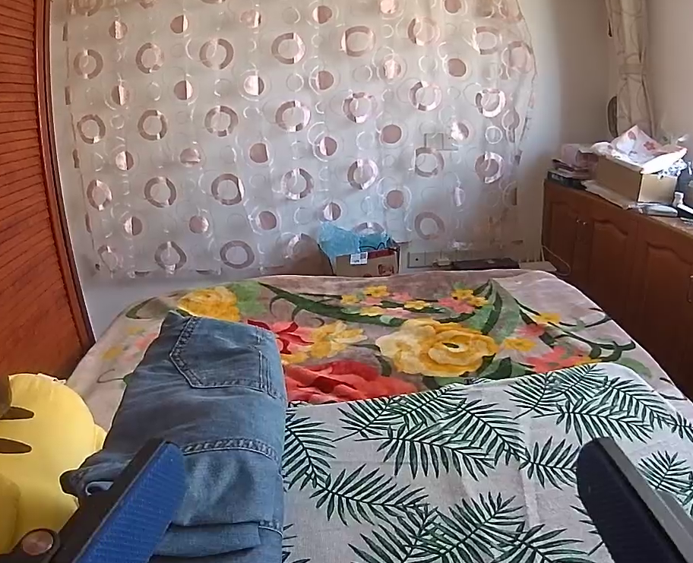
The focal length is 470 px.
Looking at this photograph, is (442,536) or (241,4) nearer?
(442,536)

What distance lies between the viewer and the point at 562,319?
1158mm

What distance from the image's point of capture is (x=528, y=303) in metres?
1.269

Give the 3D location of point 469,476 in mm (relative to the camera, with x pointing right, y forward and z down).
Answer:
(108, 382, 172)

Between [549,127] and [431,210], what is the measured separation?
2.295 feet

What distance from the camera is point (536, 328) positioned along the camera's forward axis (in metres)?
1.130

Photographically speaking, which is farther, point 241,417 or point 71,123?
point 71,123

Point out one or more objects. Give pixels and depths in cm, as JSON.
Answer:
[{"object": "yellow plush toy", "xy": [4, 457], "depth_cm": 46.9}, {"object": "floral blanket", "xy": [430, 335], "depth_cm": 112.7}]

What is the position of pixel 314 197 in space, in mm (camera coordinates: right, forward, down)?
(-138, 1972, -357)

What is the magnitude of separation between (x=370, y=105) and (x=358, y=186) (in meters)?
0.354

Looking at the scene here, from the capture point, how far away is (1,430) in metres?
0.492

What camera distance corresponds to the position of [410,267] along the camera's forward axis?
2041 mm

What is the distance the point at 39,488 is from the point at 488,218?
1981 millimetres

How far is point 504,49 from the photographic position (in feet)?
5.940

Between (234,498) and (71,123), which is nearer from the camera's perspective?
(234,498)

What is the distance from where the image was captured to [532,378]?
515 mm

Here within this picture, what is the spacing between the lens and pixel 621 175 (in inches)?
60.87

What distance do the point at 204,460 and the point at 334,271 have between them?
62.21 inches
